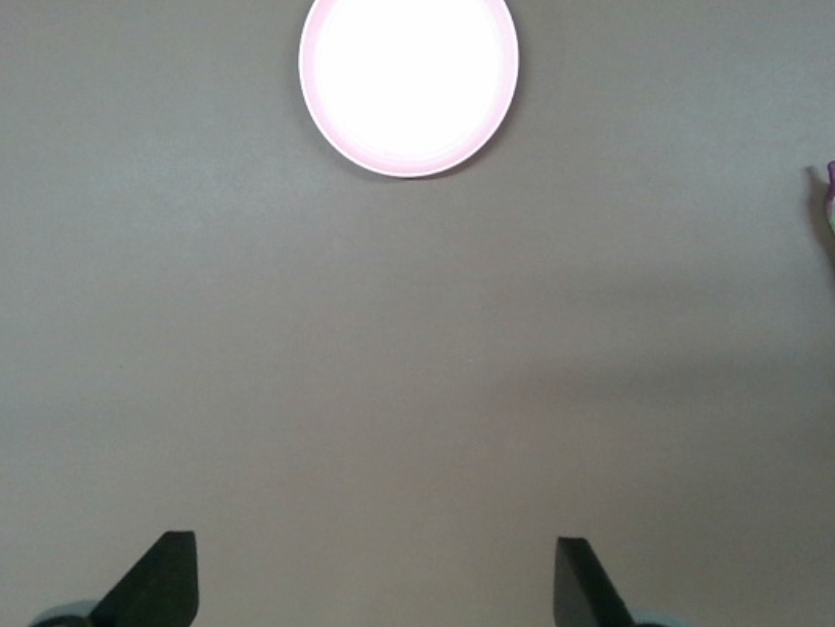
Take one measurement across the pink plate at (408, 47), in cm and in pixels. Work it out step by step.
True size ≈ 19.6 cm
Edge pixels: (300, 67), (517, 67)
Size in pixels = 517 - 300 = 217 px
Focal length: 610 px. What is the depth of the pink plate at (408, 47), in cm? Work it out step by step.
Distance from the camera = focal length · true size / size in pixels = 610 · 19.6 / 217 = 55.1 cm
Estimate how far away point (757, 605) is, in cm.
65.3
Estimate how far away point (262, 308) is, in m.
0.62
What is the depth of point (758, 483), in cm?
62.8
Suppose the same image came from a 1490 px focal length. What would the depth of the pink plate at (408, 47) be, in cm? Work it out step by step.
Distance from the camera = focal length · true size / size in pixels = 1490 · 19.6 / 217 = 134.6 cm
